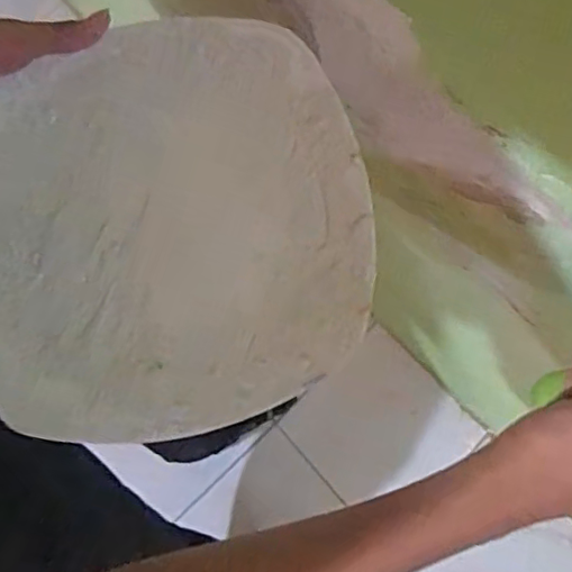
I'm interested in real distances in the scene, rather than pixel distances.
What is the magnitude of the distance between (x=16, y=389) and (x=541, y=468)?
0.274 m

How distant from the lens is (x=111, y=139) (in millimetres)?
397

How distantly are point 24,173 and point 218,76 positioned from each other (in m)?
0.128

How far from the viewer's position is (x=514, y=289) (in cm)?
47.1

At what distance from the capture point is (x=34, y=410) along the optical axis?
0.371m

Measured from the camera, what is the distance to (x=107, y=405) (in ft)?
1.233

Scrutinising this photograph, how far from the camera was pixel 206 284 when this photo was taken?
0.393m

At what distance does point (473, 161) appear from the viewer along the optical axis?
367mm

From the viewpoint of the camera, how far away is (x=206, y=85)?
1.257ft

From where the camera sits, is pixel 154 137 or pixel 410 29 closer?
pixel 410 29

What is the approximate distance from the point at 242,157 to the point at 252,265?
0.067 meters

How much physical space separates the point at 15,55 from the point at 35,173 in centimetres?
7.0

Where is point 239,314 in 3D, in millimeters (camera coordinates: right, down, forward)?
(-26, 15, 386)

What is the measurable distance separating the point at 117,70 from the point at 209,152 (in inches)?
2.88

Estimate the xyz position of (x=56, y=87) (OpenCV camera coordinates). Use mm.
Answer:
(-136, -120, 388)

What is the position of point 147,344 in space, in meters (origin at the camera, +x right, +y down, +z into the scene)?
(-0.078, 0.032, 0.388)

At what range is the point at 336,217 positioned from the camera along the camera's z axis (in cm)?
37.3

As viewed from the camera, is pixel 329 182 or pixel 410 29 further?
pixel 329 182

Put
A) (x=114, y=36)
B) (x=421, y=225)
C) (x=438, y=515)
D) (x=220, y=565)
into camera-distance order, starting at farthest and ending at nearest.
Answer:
(x=421, y=225) → (x=114, y=36) → (x=220, y=565) → (x=438, y=515)

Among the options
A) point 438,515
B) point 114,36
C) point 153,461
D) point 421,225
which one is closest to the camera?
point 438,515

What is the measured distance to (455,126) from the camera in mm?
350

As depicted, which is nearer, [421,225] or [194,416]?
[194,416]

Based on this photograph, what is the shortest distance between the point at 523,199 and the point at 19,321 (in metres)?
0.295
